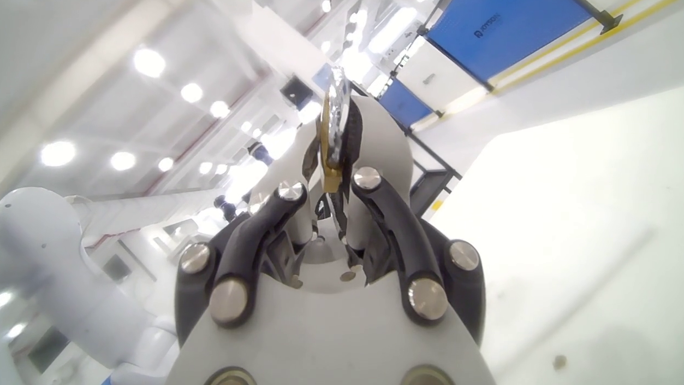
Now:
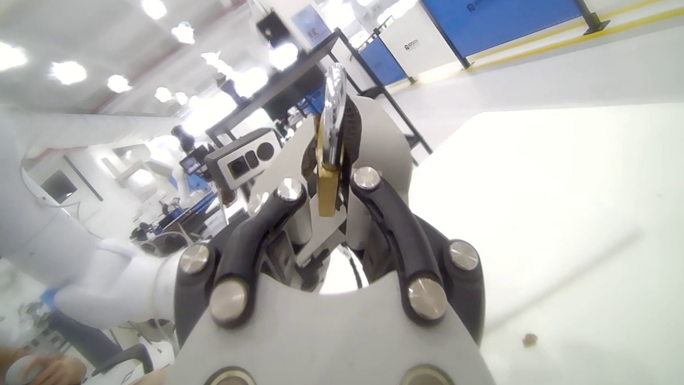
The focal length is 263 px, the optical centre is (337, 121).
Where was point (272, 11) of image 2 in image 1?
[294, 76]
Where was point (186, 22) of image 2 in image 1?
[220, 100]
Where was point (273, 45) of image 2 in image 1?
[299, 106]
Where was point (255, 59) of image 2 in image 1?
[285, 121]
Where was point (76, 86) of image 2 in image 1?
[128, 173]
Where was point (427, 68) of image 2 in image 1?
[451, 99]
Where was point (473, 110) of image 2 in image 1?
[507, 132]
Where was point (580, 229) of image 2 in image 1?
[598, 237]
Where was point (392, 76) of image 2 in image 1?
[417, 114]
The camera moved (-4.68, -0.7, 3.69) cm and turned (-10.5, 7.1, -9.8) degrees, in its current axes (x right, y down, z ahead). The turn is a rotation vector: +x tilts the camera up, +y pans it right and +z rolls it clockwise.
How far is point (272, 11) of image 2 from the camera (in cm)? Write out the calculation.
In image 1: (294, 76)
Lens distortion: small
Without the rotation = (294, 76) rotated by (10.5, -7.1, 9.8) degrees = (270, 12)
Disparity in x = 270 - 272 = -2 px, too small to triangulate
Depth ≈ 370.7 cm
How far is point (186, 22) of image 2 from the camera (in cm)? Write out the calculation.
In image 1: (220, 100)
Lens distortion: small
Without the rotation = (220, 100) rotated by (10.5, -7.1, 9.8) degrees = (183, 22)
Disparity in x = 183 - 186 = -3 px, too small to triangulate
Depth ≈ 497.8 cm
